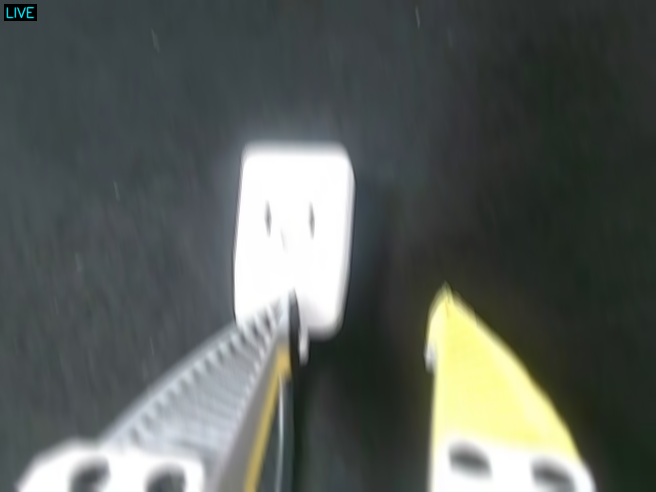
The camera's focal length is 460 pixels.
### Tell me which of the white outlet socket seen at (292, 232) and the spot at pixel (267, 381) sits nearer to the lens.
The spot at pixel (267, 381).

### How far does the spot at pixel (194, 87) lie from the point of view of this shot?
17.2 centimeters.

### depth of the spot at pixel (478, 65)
15.6 centimeters.

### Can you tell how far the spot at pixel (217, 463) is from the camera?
7.6 centimeters.

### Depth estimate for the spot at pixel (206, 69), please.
17.3 centimeters.

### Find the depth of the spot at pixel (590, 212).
14.0 centimeters.

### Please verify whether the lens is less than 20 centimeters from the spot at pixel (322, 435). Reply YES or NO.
YES.

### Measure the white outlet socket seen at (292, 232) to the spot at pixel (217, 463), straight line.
7.1 centimeters.

